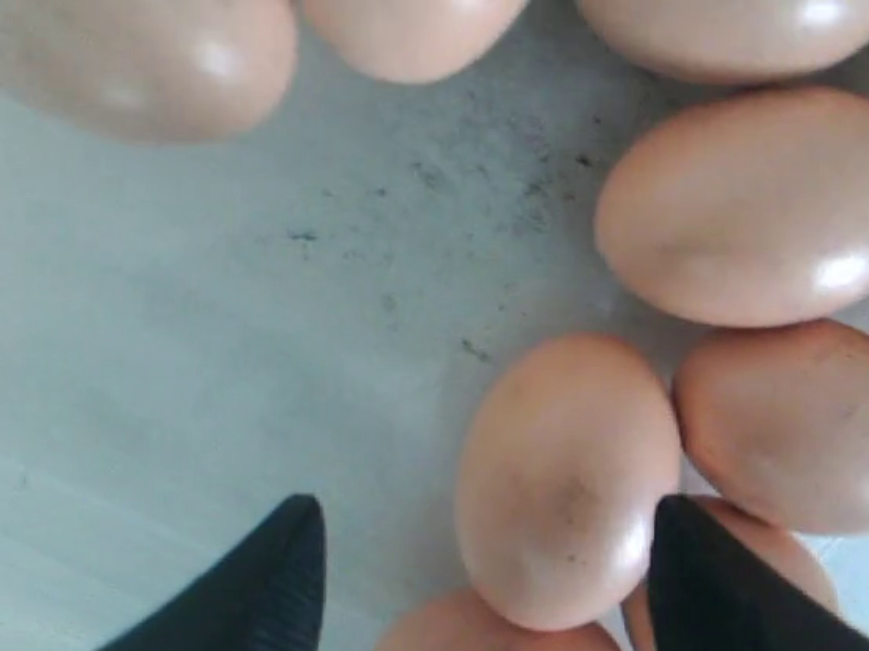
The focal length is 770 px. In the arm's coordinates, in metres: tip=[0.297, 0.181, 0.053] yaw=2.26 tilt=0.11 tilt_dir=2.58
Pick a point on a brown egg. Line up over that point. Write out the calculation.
Brown egg: at (570, 463)
Going straight down, the gripper lands at: (486, 500)
Gap right in the picture ≈ 0.015 m
Gap up in the picture ≈ 0.006 m
Picture right, in the arm's axes = (cos(yaw), sin(yaw)) = (cos(2.26), sin(2.26)) = (-0.636, 0.772)
Picture up, in the arm's axes = (-sin(yaw), cos(yaw)) = (-0.772, -0.636)
Move = gap right * picture right + gap up * picture up = 0.015 * (-0.636, 0.772) + 0.006 * (-0.772, -0.636) = (-0.014, 0.008) m
Goal = tip + move = (0.297, 0.181) + (-0.014, 0.008) = (0.283, 0.189) m
Length of the move = sqrt((-0.014)^2 + 0.008^2) = 0.016 m
Already lined up (within 0.02 m)? 0.016 < 0.02, so yes
